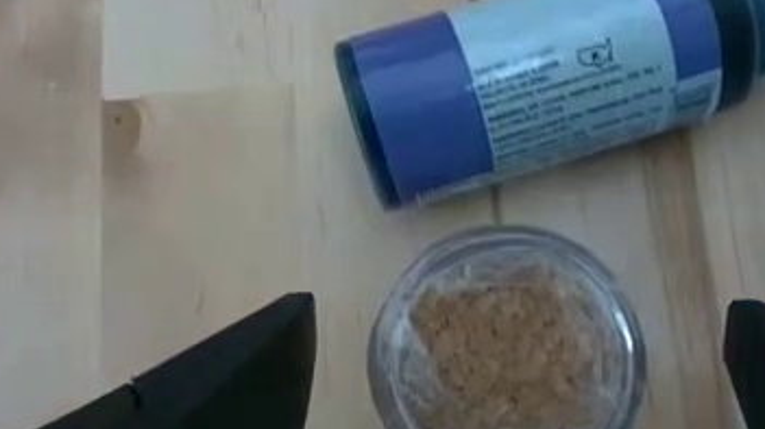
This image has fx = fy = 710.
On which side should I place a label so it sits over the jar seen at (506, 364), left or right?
Right.
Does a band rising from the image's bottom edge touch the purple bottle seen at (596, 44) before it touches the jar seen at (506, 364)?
No.
